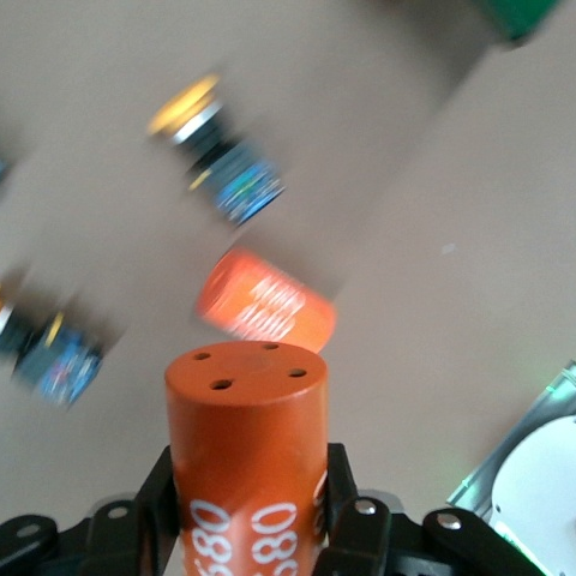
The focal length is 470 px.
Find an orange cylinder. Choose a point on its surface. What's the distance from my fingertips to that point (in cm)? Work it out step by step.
Where the fingertips would meet: pixel (255, 469), depth ≈ 16.4 cm
Orange cylinder: pixel (245, 432), depth ≈ 10.8 cm
Forward = object depth - fingertip depth = 10.8 - 16.4 = -5.6 cm
Right of the fingertips ≈ 0.1 cm
Down from the fingertips ≈ -3.0 cm
Distance = √(forward² + right² + down²) = √((-5.6)² + 0.1² + (-3.0)²) = 6.4 cm
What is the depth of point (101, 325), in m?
0.310
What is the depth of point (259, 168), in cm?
27.4
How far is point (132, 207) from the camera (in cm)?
28.9
